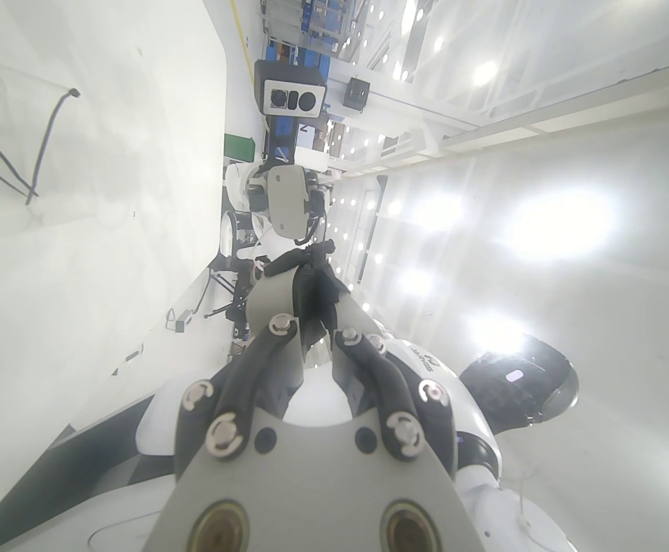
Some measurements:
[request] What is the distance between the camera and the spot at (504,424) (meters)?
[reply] 0.517 meters.
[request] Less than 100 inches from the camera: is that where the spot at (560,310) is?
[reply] No.
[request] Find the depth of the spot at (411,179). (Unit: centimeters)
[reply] 571.8 centimeters.
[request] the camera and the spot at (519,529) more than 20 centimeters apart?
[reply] Yes.
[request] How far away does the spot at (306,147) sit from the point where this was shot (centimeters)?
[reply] 574.3 centimeters.
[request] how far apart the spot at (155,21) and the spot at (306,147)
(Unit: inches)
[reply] 239.7 inches.
